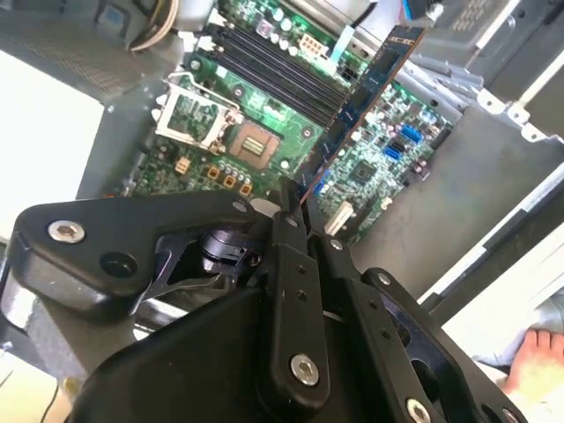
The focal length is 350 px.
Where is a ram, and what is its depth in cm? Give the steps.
Pixel: (367, 92)
Opposite edges: (303, 183), (411, 27)
Size in pixels = √((411 − 303)² + (183 − 27)²) = 190 px
True size ≈ 7.4 cm
Depth = focal length × true size ÷ size in pixels = 350 × 7.4 ÷ 190 = 13.6 cm
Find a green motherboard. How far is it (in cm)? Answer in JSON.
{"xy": [264, 106], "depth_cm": 32.5}
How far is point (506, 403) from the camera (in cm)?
8.2
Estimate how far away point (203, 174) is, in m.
0.359
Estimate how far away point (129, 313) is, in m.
0.069
